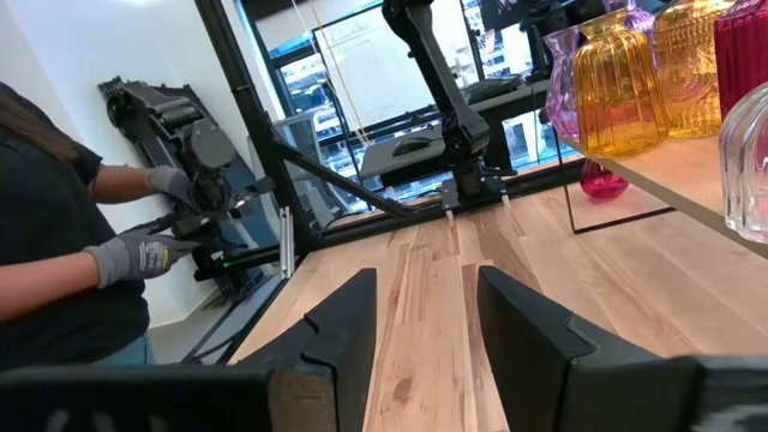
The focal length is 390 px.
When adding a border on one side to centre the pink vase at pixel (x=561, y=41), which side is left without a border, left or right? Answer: Left
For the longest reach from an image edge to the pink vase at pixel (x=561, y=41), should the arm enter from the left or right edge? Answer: Left
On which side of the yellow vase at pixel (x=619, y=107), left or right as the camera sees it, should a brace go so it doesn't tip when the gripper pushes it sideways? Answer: Right
